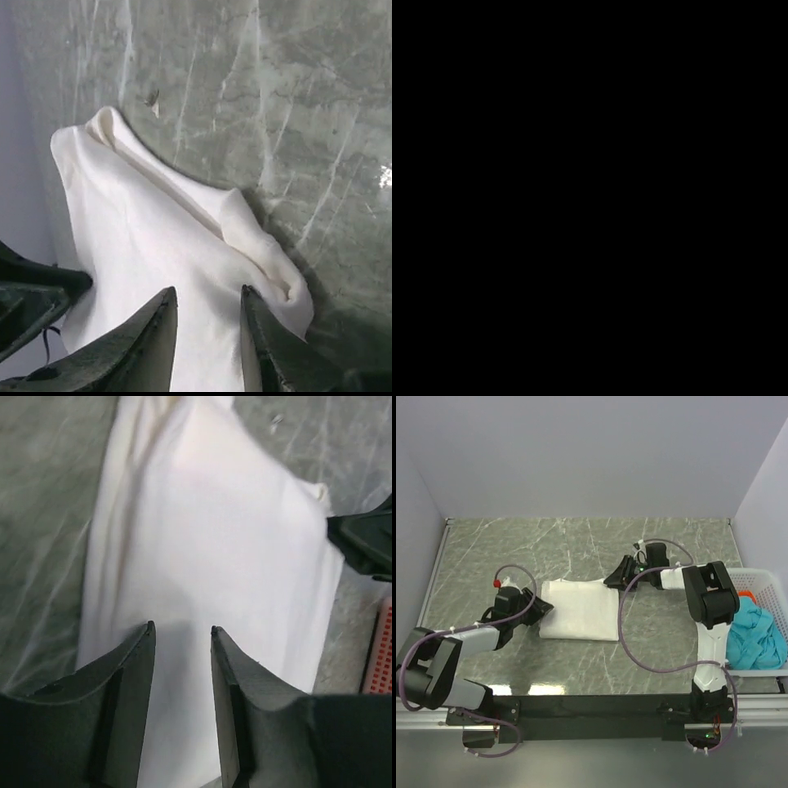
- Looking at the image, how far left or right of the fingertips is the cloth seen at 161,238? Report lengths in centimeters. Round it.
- Left 2 centimetres
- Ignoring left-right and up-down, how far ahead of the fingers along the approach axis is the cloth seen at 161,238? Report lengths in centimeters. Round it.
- 4 centimetres
